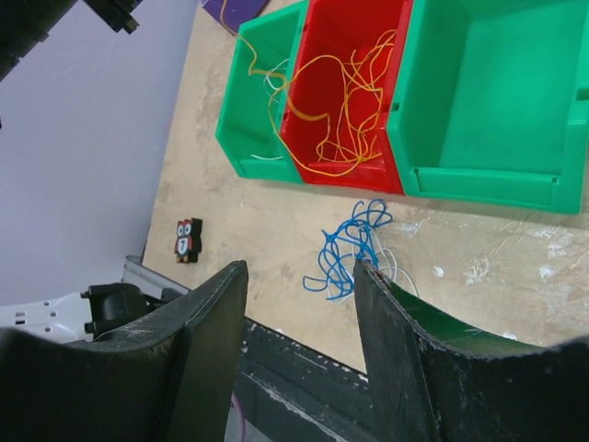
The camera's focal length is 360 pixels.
From the viewpoint of someone looking back toward the camera, is the adjoining green bin located at (490, 119) on their right or left?
Left.
From which side should air be blown at the adjoining green bin located at (490, 119) to move it away from the photo's middle, left or right?
Left.
